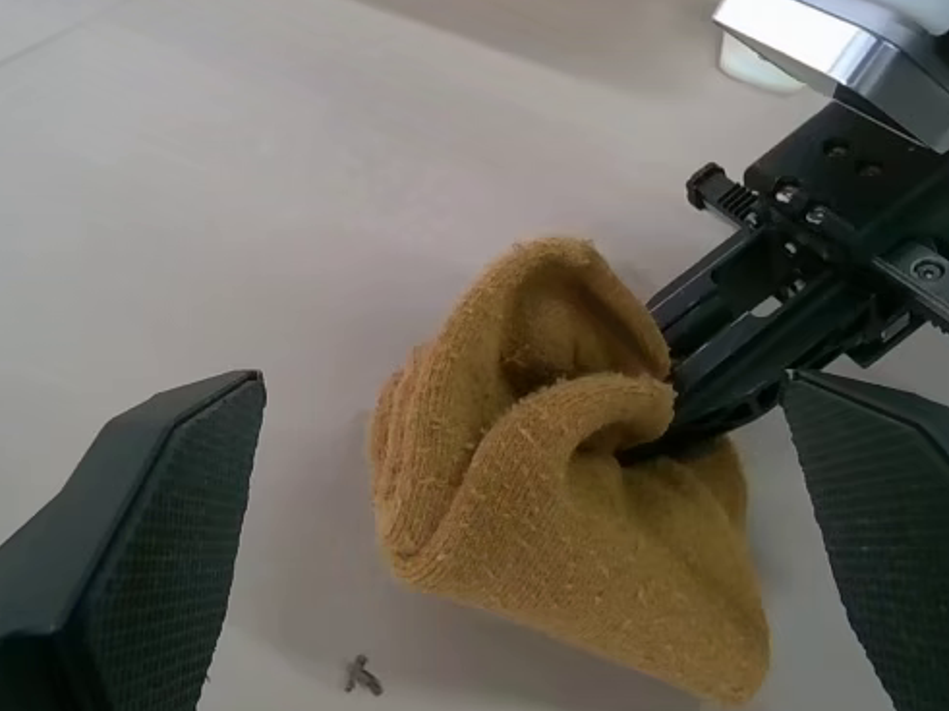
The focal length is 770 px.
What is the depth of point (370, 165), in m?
0.27
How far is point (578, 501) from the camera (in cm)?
14.0
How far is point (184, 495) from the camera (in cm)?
7.6
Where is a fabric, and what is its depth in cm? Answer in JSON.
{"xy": [511, 512], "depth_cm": 13.1}
